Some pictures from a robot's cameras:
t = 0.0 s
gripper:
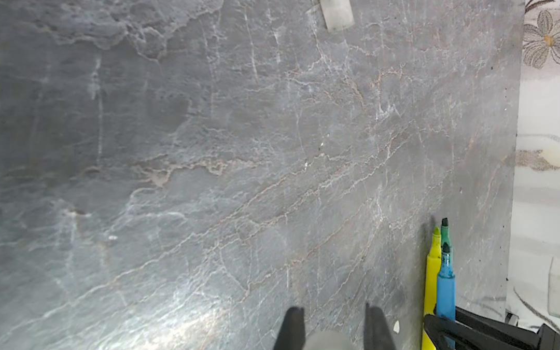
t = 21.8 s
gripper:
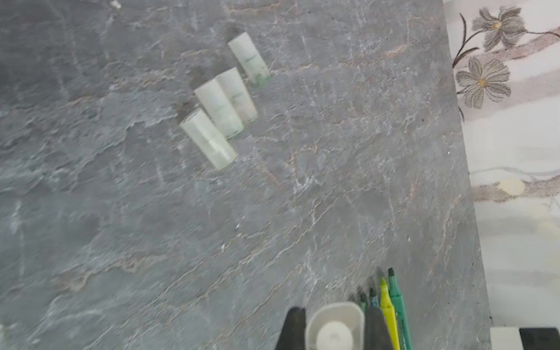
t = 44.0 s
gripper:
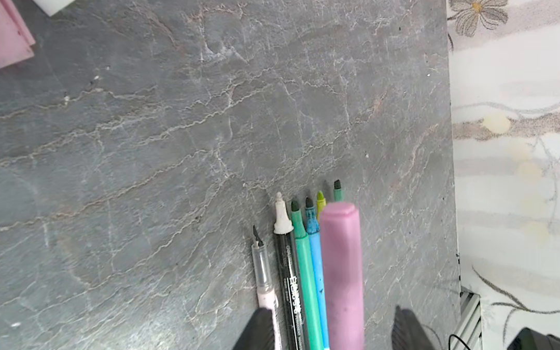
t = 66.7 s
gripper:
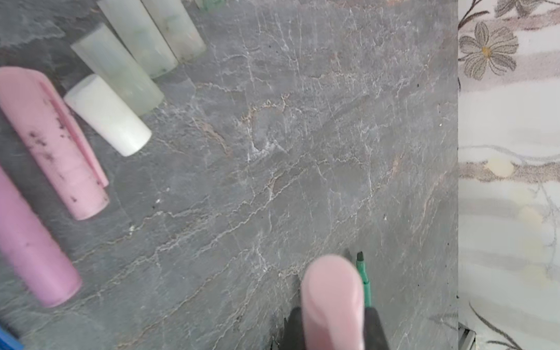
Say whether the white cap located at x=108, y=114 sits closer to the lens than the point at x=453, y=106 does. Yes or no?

Yes.

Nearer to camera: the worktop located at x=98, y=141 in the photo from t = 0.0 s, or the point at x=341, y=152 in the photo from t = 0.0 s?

The worktop located at x=98, y=141 in the photo from t = 0.0 s.

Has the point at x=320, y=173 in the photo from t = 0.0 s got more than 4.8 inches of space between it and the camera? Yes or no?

Yes.

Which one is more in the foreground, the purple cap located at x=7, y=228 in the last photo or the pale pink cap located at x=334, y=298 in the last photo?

The pale pink cap.

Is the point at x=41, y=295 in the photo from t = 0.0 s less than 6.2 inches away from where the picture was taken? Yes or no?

Yes.

